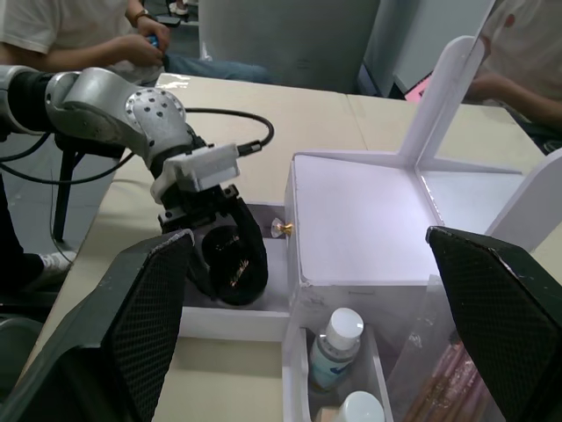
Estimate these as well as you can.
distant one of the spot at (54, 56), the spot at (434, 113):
the spot at (54, 56)
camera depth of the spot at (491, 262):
74 mm
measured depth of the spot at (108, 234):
398 mm
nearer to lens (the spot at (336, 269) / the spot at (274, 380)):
the spot at (336, 269)
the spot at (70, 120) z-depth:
311 mm
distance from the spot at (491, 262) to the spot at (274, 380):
279 mm
